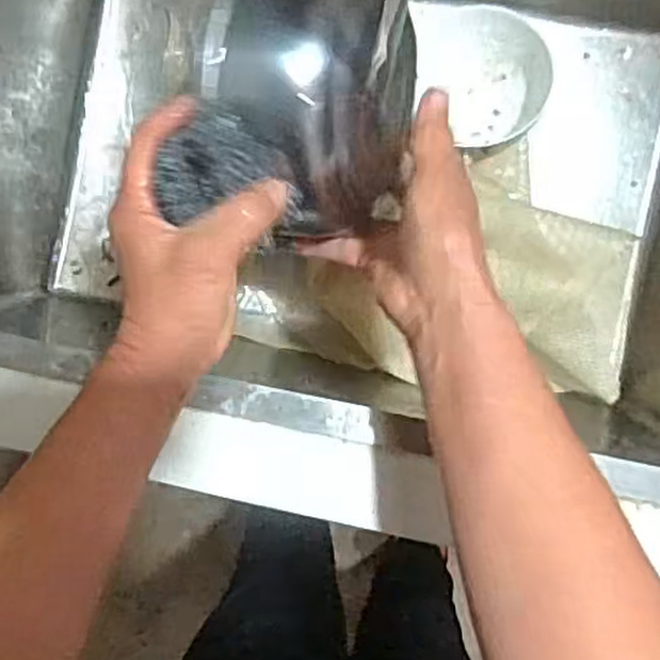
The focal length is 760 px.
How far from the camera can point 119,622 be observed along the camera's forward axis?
4.154ft

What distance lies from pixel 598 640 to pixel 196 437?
25.6 centimetres

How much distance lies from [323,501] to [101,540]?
16.8cm

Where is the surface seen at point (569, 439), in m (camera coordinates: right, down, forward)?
(0.109, 0.049, 0.369)

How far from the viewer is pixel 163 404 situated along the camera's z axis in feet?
1.239

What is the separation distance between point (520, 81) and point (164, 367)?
415mm

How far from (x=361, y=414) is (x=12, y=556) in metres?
0.229

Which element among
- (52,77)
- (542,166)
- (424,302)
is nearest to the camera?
(424,302)

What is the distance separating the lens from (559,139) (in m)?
0.686

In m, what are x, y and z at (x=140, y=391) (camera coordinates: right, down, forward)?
(-0.095, 0.030, 0.366)

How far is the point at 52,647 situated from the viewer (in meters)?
0.351

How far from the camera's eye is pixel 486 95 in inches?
25.29

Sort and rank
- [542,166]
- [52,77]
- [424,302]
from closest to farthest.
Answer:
[424,302], [52,77], [542,166]

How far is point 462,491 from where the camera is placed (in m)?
0.376

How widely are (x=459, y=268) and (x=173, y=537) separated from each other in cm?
101.8

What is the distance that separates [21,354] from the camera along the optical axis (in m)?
0.493

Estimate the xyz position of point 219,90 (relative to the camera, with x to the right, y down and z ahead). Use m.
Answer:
(-0.055, -0.118, 0.360)

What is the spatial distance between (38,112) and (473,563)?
458 millimetres

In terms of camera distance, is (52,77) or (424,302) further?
(52,77)

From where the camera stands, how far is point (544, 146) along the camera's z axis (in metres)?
0.693

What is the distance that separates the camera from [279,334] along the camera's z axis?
2.157 feet
